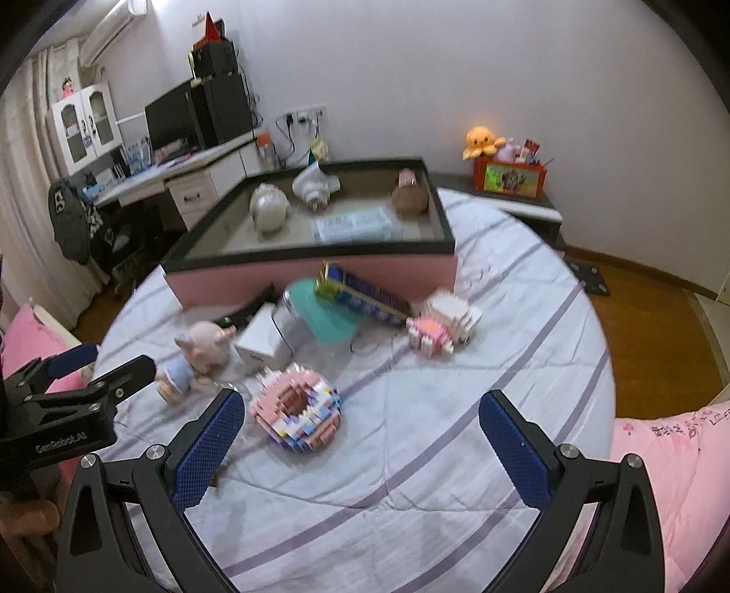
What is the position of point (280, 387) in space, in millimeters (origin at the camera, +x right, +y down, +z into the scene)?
(-50, 47, 170)

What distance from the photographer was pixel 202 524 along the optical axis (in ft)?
0.390

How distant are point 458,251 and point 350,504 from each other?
25.0 cm

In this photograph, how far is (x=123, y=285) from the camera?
1.641m

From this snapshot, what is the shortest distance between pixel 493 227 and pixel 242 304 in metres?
0.296

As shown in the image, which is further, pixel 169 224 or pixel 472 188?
pixel 169 224

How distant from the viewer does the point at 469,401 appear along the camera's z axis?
0.167 m

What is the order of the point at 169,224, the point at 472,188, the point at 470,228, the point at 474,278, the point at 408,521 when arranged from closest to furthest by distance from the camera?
the point at 408,521 < the point at 474,278 < the point at 470,228 < the point at 472,188 < the point at 169,224

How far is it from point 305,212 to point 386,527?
0.372 m

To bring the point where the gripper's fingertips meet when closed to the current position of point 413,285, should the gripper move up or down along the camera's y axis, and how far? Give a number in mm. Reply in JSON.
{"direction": "up", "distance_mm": 59}

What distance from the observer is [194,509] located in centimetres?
12.6

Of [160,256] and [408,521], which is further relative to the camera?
[160,256]

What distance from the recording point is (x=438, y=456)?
0.477ft

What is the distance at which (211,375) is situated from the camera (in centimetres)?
20.3

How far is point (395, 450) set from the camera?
152 millimetres

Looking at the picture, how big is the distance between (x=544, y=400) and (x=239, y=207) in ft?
1.438

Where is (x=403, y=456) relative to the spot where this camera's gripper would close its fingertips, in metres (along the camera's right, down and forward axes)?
(0.025, 0.048, 0.020)

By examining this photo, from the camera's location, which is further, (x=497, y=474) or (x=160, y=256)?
(x=160, y=256)

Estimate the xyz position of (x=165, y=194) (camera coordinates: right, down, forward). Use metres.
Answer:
(-1.545, -0.944, 1.709)

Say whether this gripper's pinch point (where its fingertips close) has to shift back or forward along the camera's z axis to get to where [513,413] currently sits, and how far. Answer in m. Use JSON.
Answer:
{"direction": "back", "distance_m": 0.047}

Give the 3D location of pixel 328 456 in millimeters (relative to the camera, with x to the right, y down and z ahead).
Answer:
(-19, 87, 154)

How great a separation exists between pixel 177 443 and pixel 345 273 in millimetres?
155

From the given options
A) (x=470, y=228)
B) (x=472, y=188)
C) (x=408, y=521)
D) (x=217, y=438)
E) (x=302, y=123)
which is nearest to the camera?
(x=217, y=438)

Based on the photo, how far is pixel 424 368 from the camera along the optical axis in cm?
19.0

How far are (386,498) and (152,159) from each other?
2.396 meters

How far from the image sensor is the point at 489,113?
0.976 meters

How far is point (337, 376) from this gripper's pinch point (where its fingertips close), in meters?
0.069
